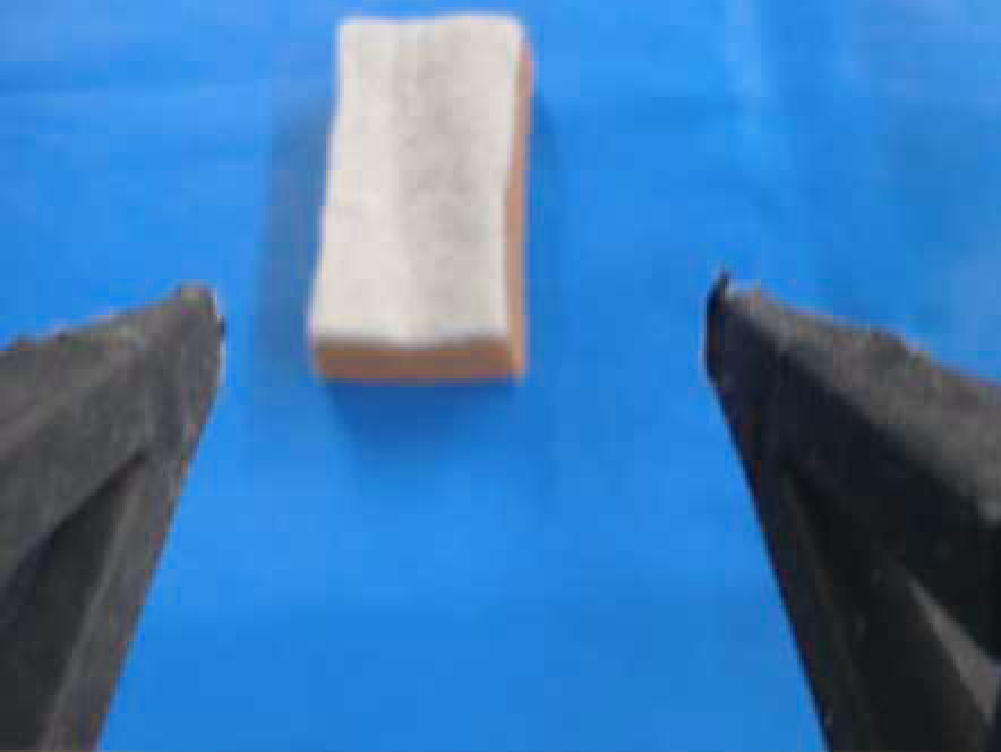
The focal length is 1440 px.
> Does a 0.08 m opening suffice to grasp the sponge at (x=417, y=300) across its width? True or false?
true
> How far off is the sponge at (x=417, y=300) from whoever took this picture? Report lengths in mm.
389 mm
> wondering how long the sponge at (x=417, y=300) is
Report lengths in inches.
4.3 in
